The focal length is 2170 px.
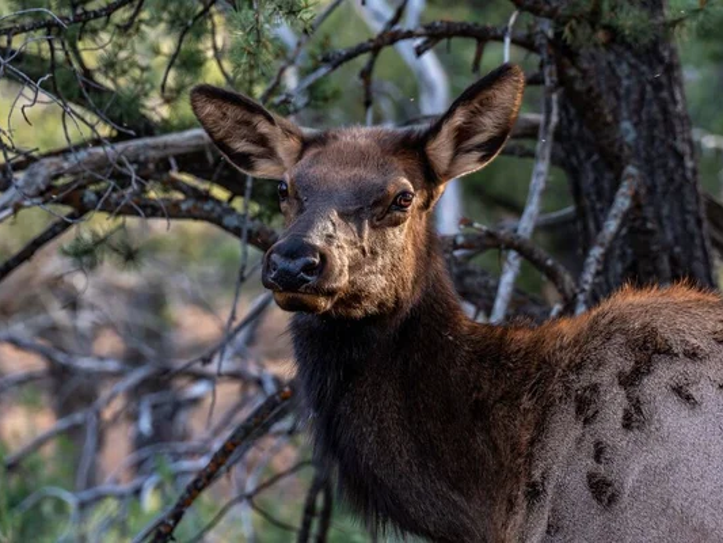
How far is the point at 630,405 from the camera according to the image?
921 centimetres

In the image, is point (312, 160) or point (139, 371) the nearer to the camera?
point (312, 160)

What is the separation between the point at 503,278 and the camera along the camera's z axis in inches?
491

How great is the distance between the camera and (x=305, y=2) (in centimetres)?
959

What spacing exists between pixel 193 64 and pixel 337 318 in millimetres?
4544

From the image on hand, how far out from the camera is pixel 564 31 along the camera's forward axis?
12112 mm

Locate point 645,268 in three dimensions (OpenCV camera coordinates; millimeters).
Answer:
(1777, -21, 13625)

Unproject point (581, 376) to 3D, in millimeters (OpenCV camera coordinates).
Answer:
(980, 469, 9699)

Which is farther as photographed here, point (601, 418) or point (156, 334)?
point (156, 334)

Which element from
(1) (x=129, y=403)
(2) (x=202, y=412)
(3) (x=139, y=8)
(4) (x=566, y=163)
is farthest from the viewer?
(2) (x=202, y=412)

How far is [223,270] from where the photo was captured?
36480mm

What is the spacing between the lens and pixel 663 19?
39.9 ft

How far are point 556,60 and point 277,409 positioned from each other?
263 centimetres

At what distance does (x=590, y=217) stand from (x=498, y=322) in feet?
8.09

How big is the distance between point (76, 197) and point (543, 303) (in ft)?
12.3

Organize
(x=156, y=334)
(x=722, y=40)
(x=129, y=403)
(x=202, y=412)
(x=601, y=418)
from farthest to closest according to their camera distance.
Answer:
(x=202, y=412) > (x=156, y=334) > (x=722, y=40) > (x=129, y=403) > (x=601, y=418)

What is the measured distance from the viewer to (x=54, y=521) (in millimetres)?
19982

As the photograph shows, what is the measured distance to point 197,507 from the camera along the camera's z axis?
19538mm

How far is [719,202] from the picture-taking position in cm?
1465

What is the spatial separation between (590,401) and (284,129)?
2.57m

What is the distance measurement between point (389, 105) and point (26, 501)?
367 inches

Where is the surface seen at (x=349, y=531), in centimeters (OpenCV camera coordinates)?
(-10, 214, 1794)

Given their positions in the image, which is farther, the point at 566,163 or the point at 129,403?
the point at 129,403
